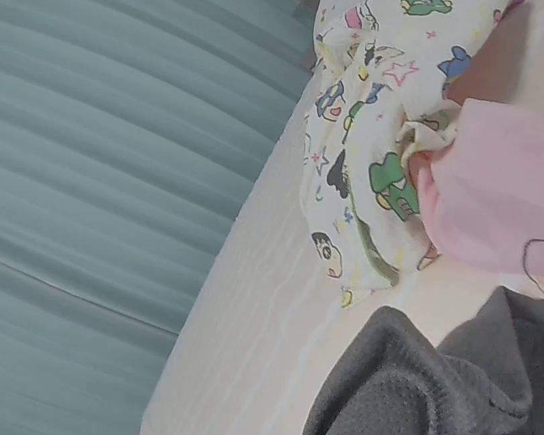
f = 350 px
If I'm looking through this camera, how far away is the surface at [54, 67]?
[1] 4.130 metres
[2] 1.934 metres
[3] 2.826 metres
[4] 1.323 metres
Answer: 4
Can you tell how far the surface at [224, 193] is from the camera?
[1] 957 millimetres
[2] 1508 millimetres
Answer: 2
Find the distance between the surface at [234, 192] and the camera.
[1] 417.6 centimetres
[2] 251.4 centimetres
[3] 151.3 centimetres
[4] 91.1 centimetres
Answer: 3
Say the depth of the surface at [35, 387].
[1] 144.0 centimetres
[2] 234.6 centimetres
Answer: 1
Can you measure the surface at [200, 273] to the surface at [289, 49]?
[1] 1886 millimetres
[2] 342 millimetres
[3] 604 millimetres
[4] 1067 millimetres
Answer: 4
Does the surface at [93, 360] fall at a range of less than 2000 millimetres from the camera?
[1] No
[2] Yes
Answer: 2
